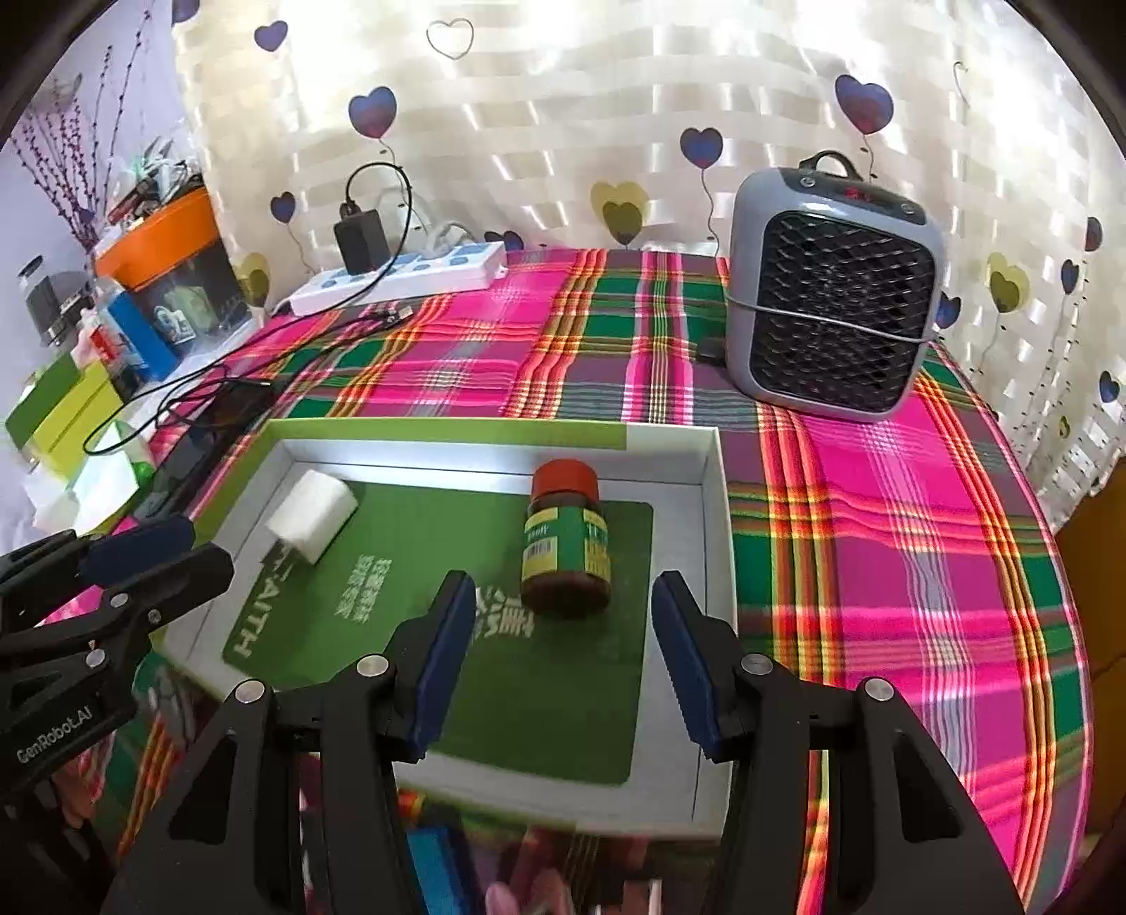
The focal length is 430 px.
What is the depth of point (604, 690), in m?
0.135
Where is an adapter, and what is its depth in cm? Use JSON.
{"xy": [312, 516], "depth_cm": 17.6}
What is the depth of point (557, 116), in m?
0.316
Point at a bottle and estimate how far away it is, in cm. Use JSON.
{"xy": [567, 539], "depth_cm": 14.2}
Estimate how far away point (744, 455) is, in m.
0.202
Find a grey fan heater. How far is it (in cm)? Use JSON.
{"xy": [831, 296], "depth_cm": 16.2}
